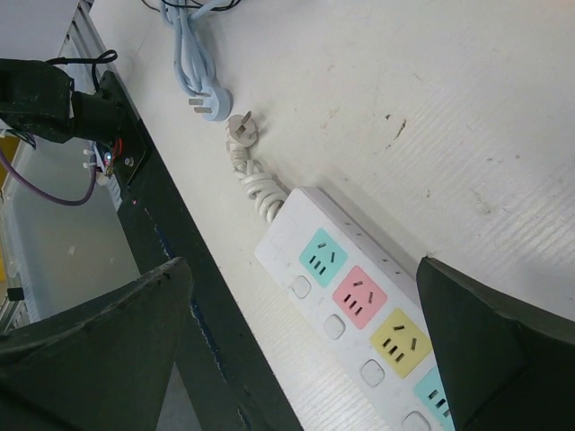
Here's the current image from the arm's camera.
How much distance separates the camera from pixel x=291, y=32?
37.2 cm
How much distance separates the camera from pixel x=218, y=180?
42.6 cm
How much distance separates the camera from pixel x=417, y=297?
25.7 cm
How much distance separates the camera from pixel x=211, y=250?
42.6 cm
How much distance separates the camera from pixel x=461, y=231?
25.9 cm
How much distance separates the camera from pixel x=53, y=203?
71.9 cm
